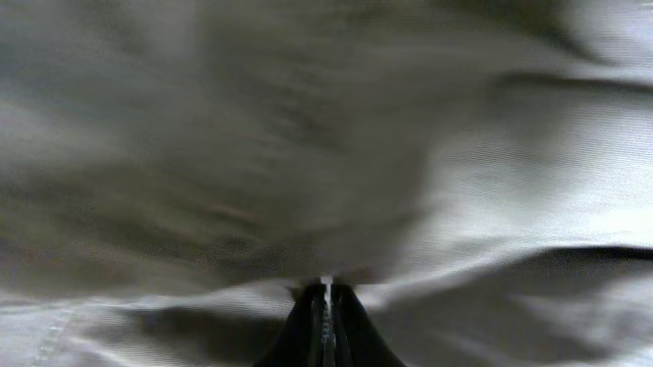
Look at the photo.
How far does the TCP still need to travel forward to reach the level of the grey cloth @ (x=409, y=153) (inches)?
0.6 in

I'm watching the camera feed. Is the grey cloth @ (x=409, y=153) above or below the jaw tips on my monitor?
above

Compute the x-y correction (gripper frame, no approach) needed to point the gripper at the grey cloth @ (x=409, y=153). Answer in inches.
right by 0.9 in, up by 1.6 in

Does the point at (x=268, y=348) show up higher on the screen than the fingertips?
no

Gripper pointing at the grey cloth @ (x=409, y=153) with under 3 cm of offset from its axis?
no

